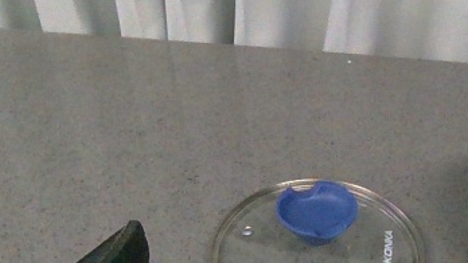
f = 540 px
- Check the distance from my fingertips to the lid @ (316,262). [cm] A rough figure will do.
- 33 centimeters
